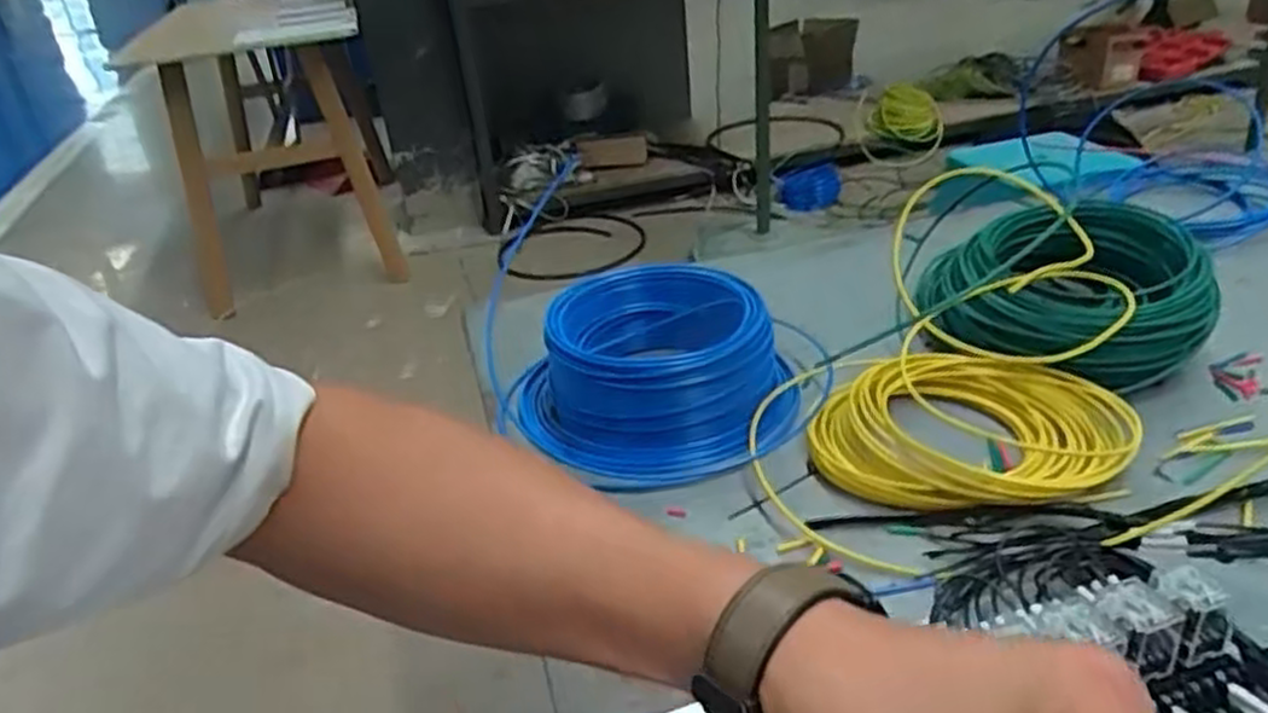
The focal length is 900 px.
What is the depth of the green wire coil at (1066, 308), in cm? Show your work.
Edges: (947, 249), (1209, 336)
Physical size ≈ 21.7 cm
Size in pixels = √((1209 − 947)² + (336 − 249)²) = 276 px
Distance from the camera = focal length × physical size / size in pixels = 900 × 21.7 / 276 = 70.8 cm
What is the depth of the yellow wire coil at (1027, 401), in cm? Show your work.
Edges: (806, 431), (1144, 431)
Physical size ≈ 23.1 cm
Size in pixels = 1144 − 806 = 338 px
Distance from the camera = focal length × physical size / size in pixels = 900 × 23.1 / 338 = 61.5 cm
